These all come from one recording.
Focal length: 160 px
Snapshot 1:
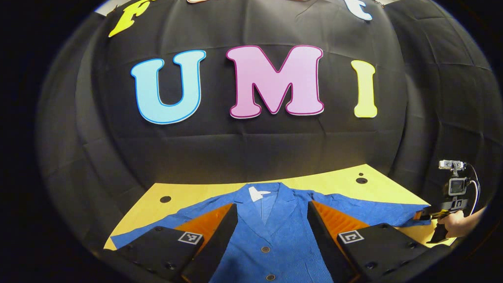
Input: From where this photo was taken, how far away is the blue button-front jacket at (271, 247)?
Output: 32.0 centimeters, roughly.
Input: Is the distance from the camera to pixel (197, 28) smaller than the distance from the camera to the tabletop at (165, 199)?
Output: yep
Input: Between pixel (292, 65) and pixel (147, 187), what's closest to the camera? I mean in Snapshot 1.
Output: Pixel (292, 65) is in front.
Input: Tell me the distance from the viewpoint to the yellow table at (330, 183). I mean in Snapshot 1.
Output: It's about 61.1 centimeters away.
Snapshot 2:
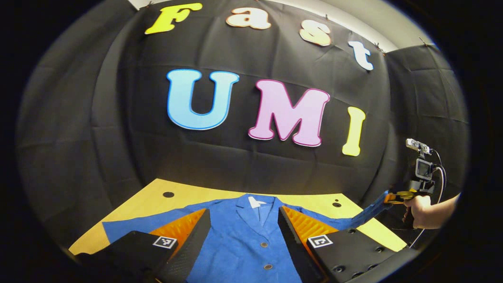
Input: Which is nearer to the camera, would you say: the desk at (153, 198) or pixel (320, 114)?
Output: The desk at (153, 198), it seems.
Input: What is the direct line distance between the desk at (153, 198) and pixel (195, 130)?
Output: Approximately 41.5 centimeters.
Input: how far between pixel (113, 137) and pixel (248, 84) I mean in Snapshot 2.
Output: That's roughly 78.1 centimeters.
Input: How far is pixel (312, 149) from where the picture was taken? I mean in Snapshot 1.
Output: Depth: 68.4 centimeters.
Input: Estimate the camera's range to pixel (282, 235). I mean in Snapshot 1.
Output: Depth: 35.7 centimeters.
